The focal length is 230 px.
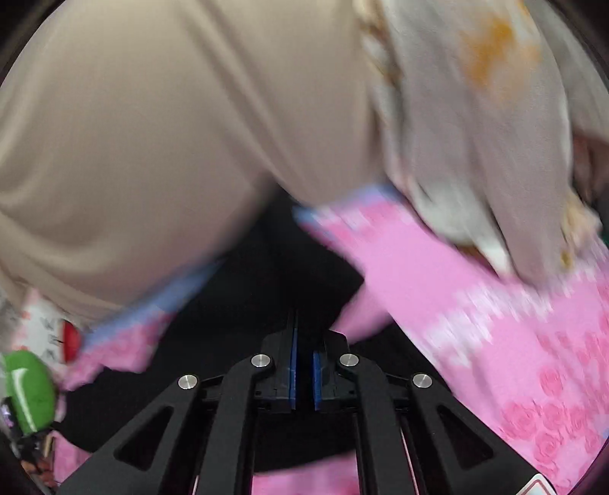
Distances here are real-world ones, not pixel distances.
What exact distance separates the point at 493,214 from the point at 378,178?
0.838 ft

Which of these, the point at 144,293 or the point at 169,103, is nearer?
the point at 169,103

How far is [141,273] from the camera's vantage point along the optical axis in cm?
47.1

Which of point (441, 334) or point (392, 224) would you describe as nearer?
point (441, 334)

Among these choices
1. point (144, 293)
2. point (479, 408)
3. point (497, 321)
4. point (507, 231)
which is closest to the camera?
point (479, 408)

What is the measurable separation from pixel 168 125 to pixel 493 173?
48.8cm

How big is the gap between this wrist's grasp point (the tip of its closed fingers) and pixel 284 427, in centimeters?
14.3

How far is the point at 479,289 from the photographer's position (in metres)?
0.208

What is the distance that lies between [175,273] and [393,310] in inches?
20.12

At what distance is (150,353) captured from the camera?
0.378 metres

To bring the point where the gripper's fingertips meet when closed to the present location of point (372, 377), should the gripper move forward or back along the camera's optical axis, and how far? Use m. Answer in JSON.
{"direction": "back", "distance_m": 0.065}

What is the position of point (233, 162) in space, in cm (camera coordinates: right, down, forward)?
(-13.2, -16.9, 39.0)

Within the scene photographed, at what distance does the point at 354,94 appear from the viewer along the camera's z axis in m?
0.328

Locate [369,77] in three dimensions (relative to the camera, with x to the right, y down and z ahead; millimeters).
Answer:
(101, -283, 285)

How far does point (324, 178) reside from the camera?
428 millimetres

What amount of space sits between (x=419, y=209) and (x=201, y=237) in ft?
1.385

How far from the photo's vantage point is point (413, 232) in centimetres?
32.5

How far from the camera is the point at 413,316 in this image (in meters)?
0.230

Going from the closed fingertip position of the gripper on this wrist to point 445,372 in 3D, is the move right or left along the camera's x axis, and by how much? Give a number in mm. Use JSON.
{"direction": "right", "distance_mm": 124}

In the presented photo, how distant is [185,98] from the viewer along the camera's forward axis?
0.957 feet

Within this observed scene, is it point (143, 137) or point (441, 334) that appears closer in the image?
point (441, 334)

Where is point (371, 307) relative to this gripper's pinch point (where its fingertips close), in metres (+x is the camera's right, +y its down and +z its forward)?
(0.076, 0.024, 0.136)

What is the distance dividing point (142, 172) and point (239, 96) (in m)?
0.222

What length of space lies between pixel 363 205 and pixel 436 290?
241 mm

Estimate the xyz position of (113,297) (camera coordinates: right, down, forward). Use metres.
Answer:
(-0.578, 0.124, 0.521)

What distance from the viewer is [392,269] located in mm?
293

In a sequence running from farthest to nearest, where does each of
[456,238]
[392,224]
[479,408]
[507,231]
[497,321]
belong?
[392,224] > [456,238] > [507,231] > [497,321] > [479,408]
